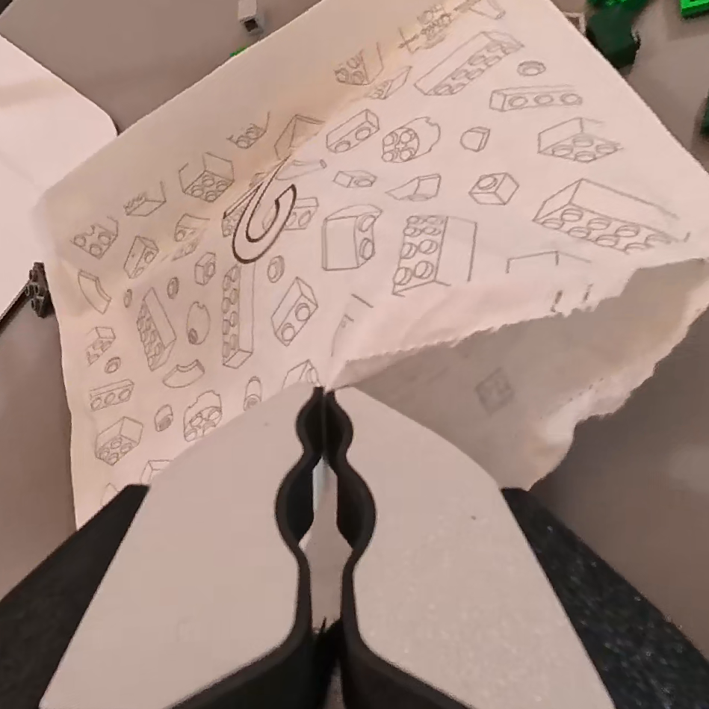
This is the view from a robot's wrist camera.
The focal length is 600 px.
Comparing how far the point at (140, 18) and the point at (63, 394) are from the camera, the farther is the point at (140, 18).
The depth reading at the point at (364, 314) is 0.146m.
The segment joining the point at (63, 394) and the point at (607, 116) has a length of 0.202m.
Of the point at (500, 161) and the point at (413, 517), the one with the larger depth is the point at (500, 161).
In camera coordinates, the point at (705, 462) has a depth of 0.157m.
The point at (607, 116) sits 0.158m from the camera.
